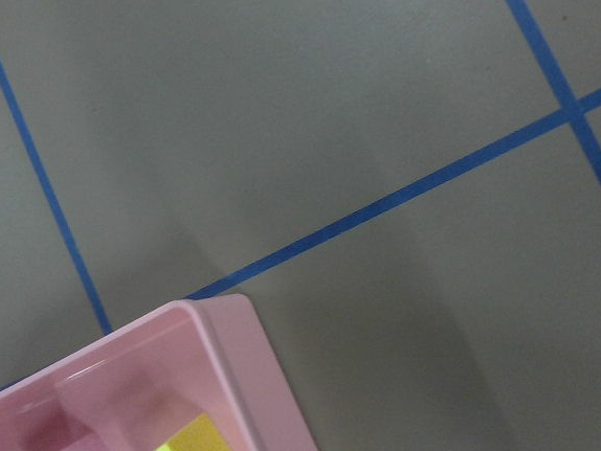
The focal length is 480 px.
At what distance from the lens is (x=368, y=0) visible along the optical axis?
357mm

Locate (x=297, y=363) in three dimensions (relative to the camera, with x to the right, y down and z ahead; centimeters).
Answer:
(-0.2, 10.8, 37.8)

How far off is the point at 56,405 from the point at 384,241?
34.1 cm

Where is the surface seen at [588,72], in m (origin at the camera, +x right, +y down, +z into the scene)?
(0.189, -0.100, 0.321)

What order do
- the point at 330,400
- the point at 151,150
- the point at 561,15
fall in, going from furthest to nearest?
the point at 151,150 → the point at 330,400 → the point at 561,15

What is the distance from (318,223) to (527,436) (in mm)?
210

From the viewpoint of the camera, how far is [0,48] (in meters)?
0.45

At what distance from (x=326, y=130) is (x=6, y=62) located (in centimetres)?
31.4

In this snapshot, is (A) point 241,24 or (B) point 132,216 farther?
(B) point 132,216

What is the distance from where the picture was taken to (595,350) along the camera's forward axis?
0.32 m

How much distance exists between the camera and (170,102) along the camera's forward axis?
0.40 meters

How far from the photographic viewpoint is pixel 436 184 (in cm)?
34.6

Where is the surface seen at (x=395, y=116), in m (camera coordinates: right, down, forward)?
(0.069, -0.079, 0.354)

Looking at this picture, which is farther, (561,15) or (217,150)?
(217,150)

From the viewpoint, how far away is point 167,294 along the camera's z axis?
409 mm

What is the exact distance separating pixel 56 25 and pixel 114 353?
0.969ft

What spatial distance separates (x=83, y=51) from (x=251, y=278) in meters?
0.25

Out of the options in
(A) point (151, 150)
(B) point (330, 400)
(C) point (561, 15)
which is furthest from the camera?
(A) point (151, 150)

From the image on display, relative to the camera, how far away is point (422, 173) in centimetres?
35.0

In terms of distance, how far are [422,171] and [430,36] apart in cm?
9.5

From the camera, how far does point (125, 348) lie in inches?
16.00

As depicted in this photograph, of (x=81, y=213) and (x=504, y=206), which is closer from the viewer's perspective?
(x=504, y=206)

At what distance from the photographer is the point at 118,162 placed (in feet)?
1.37
